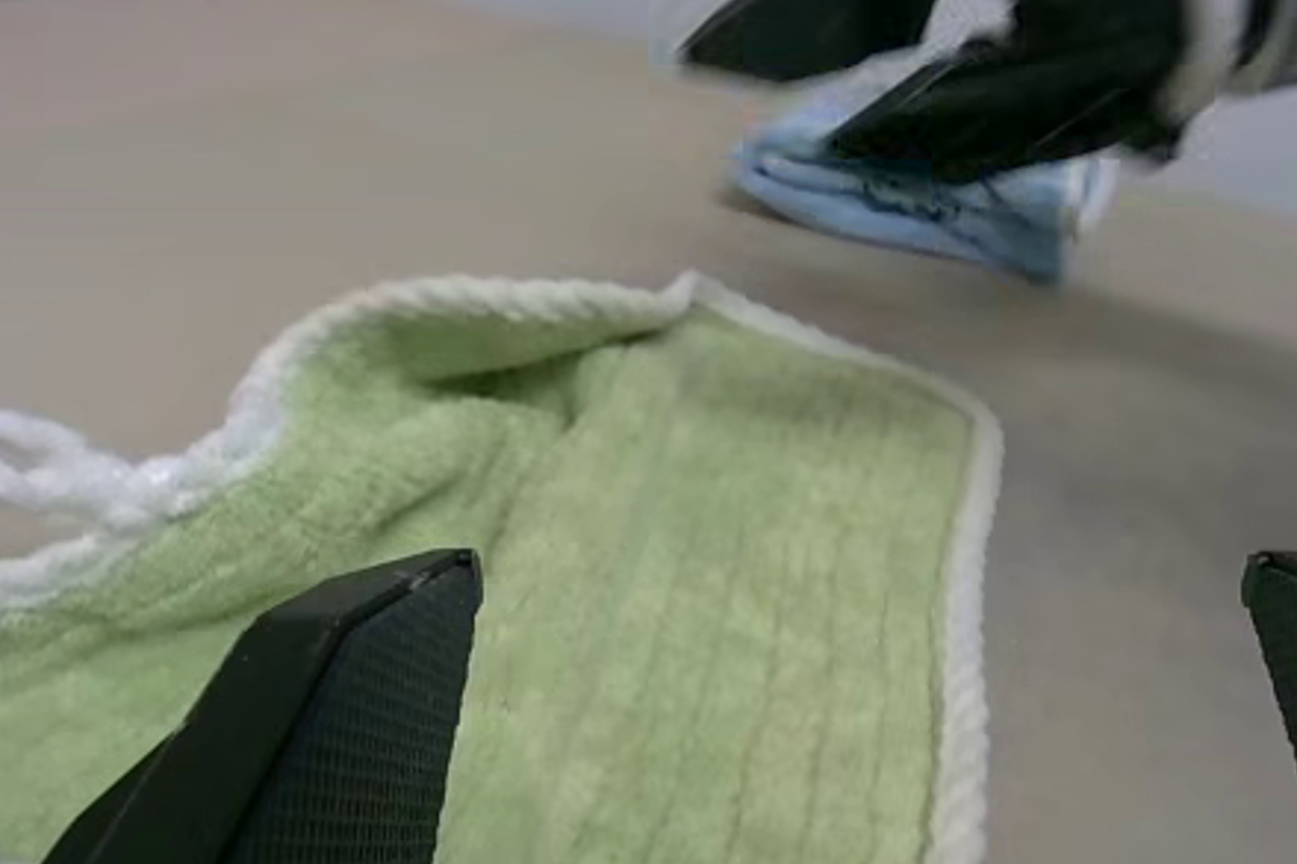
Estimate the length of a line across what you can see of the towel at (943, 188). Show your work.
Real span ≈ 13.8 cm
Edge pixels: (758, 130), (1082, 232)
Span in the image = √((1082 − 758)² + (232 − 130)²) = 340 px
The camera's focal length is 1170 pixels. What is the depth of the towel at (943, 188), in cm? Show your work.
Depth = focal length × real span ÷ span in the image = 1170 × 13.8 ÷ 340 = 47.5 cm
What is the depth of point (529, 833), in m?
0.17
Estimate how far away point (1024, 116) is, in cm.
28.3
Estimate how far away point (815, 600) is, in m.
0.23
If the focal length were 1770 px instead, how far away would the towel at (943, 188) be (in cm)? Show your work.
Depth = focal length × real span ÷ span in the image = 1770 × 13.8 ÷ 340 = 71.8 cm
